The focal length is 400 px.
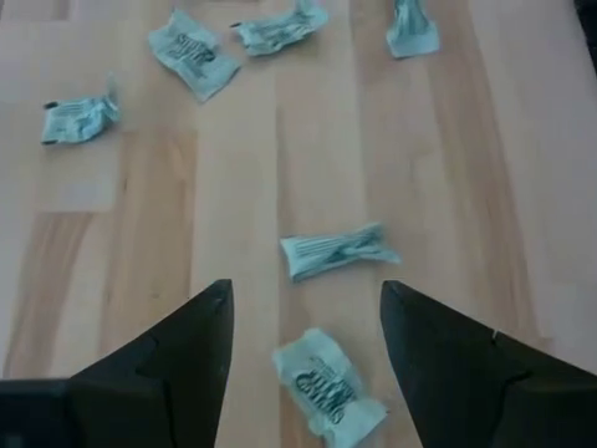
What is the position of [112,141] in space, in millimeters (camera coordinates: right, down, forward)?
(-103, -46, 217)

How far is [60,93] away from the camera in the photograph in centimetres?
22.5

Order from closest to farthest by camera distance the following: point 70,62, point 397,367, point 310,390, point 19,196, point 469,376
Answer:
point 469,376 < point 397,367 < point 310,390 < point 19,196 < point 70,62

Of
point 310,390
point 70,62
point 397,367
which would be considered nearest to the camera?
point 397,367

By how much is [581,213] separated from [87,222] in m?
0.257

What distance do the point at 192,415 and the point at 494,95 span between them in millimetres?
239

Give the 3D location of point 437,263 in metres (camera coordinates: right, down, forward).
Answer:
(0.069, 0.020, 0.205)

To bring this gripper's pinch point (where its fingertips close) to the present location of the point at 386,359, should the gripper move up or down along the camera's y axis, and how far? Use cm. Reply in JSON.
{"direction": "down", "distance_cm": 4.3}

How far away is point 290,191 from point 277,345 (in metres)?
0.078

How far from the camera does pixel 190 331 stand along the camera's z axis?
73 millimetres

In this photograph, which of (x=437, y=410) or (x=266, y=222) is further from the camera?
(x=266, y=222)

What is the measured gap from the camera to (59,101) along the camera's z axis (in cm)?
22.3

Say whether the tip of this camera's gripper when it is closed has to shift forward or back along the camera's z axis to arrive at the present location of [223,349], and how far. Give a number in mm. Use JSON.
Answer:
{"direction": "back", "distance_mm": 20}

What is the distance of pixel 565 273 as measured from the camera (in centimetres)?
20.7

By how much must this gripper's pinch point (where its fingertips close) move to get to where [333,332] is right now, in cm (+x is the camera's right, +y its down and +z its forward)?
(1.4, 3.2, 8.3)

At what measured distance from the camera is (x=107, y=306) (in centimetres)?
19.0

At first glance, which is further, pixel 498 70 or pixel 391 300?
pixel 498 70

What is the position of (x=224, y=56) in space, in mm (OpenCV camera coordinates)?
(-44, -98, 234)

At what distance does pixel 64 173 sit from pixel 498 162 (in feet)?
0.772

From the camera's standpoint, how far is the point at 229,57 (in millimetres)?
235

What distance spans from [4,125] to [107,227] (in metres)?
0.091

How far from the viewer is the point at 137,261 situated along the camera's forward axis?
0.648 feet

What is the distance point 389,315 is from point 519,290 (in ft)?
0.438

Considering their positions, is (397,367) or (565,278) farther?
(565,278)

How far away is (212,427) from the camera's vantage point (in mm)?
83

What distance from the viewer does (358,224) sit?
210 mm

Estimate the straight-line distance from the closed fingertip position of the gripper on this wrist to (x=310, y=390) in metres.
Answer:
0.086
